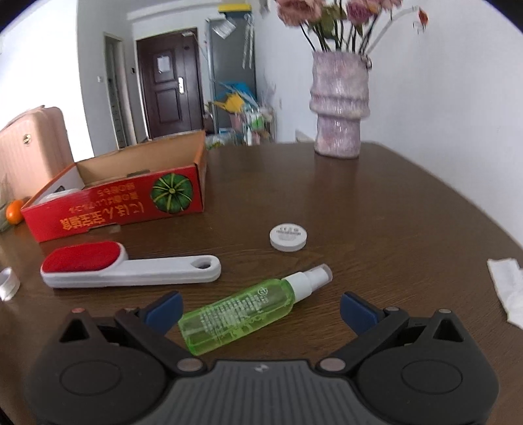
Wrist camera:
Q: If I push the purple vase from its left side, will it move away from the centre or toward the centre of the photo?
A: away from the centre
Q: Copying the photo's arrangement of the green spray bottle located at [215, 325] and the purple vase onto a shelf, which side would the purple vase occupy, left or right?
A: right
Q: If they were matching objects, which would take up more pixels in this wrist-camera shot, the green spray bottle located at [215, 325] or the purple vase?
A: the green spray bottle
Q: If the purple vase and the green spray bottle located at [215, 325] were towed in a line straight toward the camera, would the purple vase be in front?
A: no
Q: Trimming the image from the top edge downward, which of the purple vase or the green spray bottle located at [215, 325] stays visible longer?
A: the green spray bottle
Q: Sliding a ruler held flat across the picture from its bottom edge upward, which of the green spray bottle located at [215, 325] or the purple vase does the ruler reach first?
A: the green spray bottle
